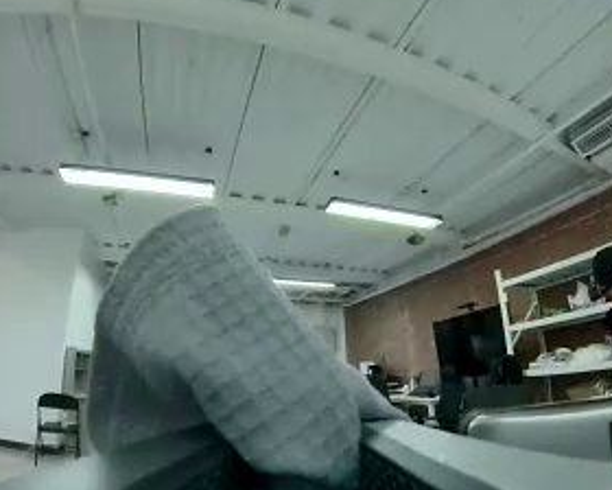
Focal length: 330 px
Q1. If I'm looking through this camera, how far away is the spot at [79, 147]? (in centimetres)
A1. 250.9 cm.

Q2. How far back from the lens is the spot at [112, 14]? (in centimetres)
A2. Close to 129.8 cm.

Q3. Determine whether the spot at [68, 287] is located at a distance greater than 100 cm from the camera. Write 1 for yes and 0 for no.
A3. 1

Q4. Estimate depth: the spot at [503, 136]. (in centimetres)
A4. I'd estimate 250.7 cm.

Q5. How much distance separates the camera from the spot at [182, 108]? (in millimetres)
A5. It's about 2233 mm away.

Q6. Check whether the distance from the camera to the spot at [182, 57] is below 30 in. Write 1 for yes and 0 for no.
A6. 0

